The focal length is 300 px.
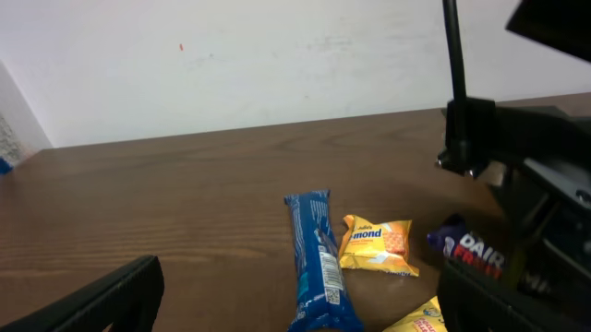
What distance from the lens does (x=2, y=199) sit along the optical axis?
1.572ft

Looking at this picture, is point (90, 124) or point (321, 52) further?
point (90, 124)

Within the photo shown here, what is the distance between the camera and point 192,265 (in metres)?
0.317

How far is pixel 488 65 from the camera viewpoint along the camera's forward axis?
55.8 cm

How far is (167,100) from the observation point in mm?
600

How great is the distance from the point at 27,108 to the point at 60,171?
189 millimetres

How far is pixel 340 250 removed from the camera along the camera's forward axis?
0.292m

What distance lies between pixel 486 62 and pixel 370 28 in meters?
0.231

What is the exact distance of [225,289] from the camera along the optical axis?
28.8 centimetres

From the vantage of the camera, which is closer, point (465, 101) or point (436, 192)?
point (465, 101)

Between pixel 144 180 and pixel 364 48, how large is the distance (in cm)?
44.2

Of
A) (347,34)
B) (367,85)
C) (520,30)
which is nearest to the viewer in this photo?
(520,30)

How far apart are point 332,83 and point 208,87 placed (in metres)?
0.242

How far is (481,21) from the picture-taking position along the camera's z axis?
1.704 ft

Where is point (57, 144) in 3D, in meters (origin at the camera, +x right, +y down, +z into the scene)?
(-0.529, -0.050, 0.654)

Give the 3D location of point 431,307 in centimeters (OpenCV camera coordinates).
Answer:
(10.4, 11.0, 23.1)

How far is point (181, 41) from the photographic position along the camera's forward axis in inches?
21.21
